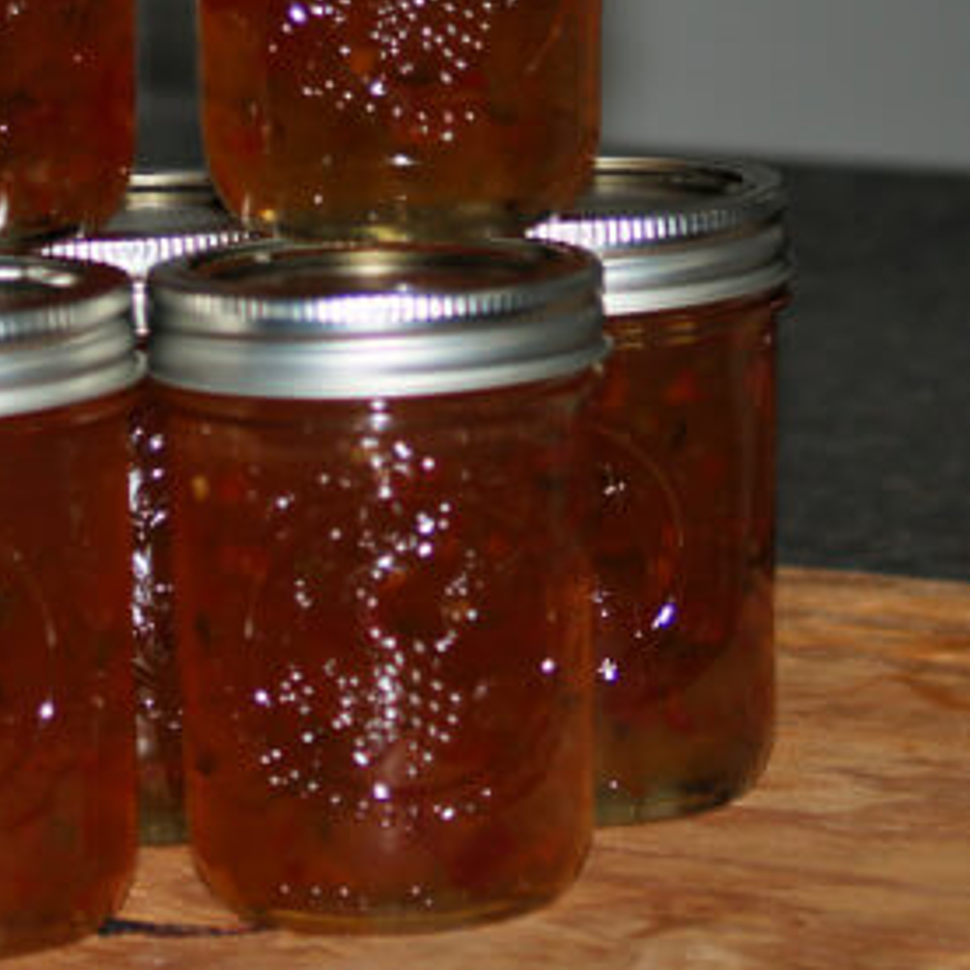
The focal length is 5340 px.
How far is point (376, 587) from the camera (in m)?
0.80
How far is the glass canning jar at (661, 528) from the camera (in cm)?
84.6
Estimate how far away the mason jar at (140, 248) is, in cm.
83.9
